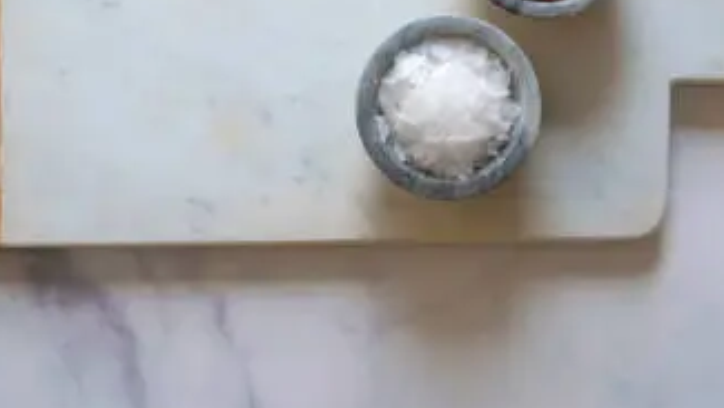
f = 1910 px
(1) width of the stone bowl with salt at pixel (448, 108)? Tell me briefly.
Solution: Around 64 mm across.
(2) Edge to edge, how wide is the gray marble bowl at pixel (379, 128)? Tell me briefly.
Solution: Just about 64 mm.
